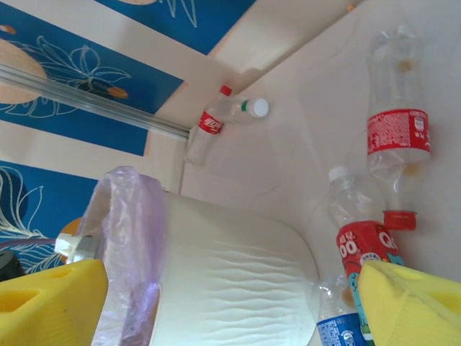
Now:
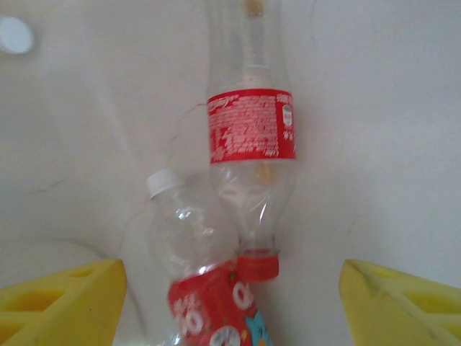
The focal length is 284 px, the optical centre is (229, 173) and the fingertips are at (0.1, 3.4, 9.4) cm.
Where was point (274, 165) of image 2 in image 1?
[407, 151]
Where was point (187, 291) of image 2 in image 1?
[348, 230]
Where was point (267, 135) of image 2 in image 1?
[402, 134]
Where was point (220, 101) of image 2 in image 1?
[373, 120]
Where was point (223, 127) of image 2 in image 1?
[374, 133]
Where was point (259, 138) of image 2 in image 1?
[396, 136]
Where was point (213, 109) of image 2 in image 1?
[369, 125]
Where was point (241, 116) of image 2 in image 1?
[385, 125]
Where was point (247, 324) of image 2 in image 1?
[388, 256]
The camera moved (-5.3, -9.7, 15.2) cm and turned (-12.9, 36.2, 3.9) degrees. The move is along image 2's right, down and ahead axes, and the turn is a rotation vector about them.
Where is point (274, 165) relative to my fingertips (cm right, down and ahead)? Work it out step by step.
Same point in image 1: (407, 151)
Lens distortion: small
With the camera's turn undone = (407, 151) rotated by (12.9, -36.2, -3.9) degrees = (207, 86)
Disparity in y = 86 - 165 = -79 px
Pixels from centre = 86 - 173 = -87 px
Depth = (focal length * move down - pixels from centre * move ahead) / disparity = (284 * (-9.7) - (-87) * 15.2) / (-79) = (-2754.8 - (-1322.4)) / (-79) = -1432.4 / (-79) = 18.1 cm
Right of the camera = (x - centre x) * depth / focal length = (274 - 229) * 18.1 / 284 = 2.9 cm
Down from the camera = (y - centre y) * depth / focal length = (165 - 173) * 18.1 / 284 = -0.5 cm
Offset = (right, down, depth) - fingertips = (2.9, -0.5, 18.1) - (0.1, 3.4, 9.4) = (2.8, -3.9, 8.7) cm
Would the fingertips close on that exact spot? no
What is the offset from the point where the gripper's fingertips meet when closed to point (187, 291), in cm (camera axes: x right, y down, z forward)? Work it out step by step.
Same point in image 1: (348, 230)
Lens distortion: small
With the camera's turn undone = (348, 230) rotated by (12.9, -36.2, -3.9) degrees = (161, 160)
Disparity in y = 160 - 291 = -131 px
Pixels from centre = 160 - 173 = -13 px
Depth = (focal length * move down - pixels from centre * move ahead) / disparity = (284 * (-9.7) - (-13) * 15.2) / (-131) = (-2754.8 - (-197.6)) / (-131) = -2557.2 / (-131) = 19.5 cm
Right of the camera = (x - centre x) * depth / focal length = (187 - 229) * 19.5 / 284 = -2.9 cm
Down from the camera = (y - centre y) * depth / focal length = (291 - 173) * 19.5 / 284 = 8.1 cm
Offset = (right, down, depth) - fingertips = (-2.9, 8.1, 19.5) - (0.1, 3.4, 9.4) = (-3.0, 4.7, 10.1) cm
Would the fingertips close on that exact spot? no
